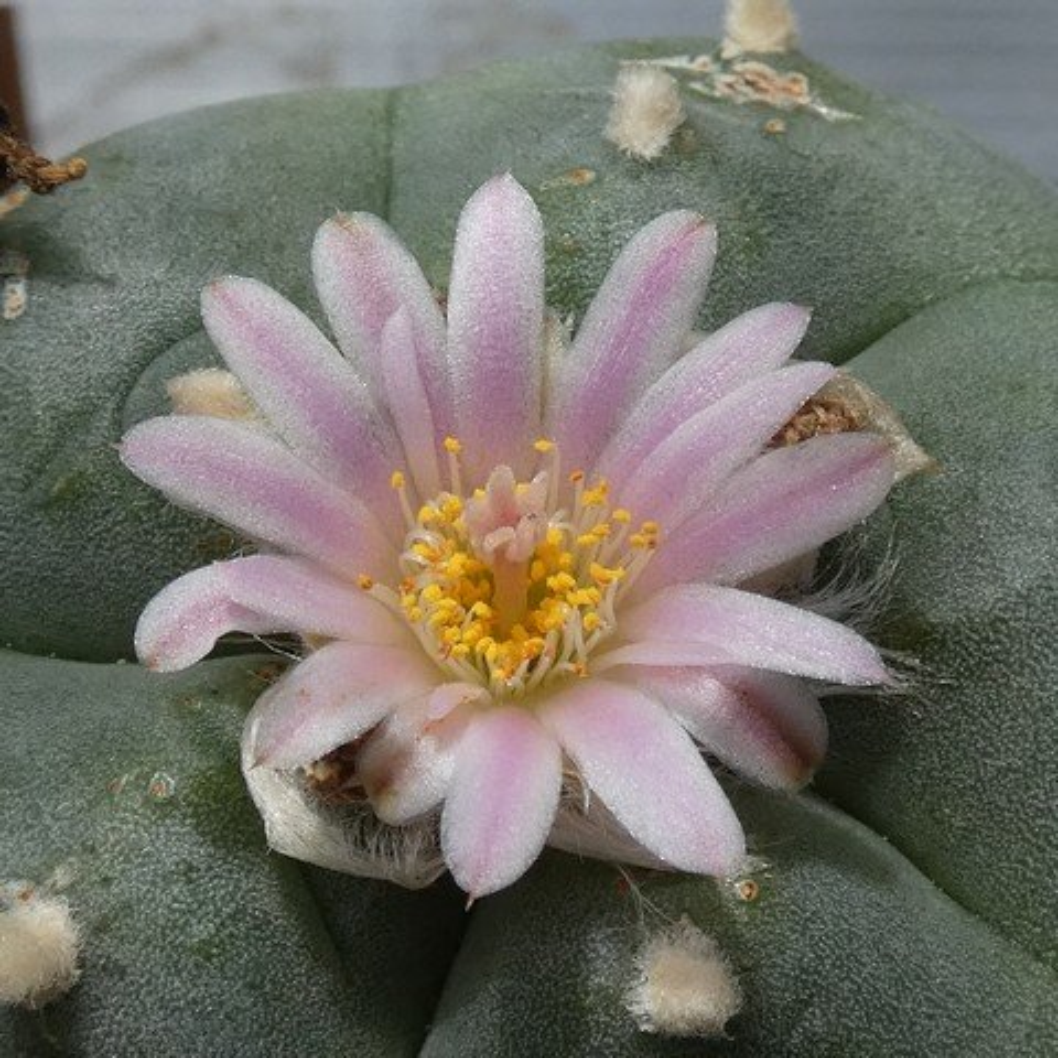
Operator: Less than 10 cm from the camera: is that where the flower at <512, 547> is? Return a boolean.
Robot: true
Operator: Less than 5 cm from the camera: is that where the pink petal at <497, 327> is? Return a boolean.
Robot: false
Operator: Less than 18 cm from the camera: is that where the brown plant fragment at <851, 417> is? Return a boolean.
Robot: true
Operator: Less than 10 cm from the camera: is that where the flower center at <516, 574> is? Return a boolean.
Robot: true
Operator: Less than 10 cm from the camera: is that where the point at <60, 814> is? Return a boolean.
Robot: true
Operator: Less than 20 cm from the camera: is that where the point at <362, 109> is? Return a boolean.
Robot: true
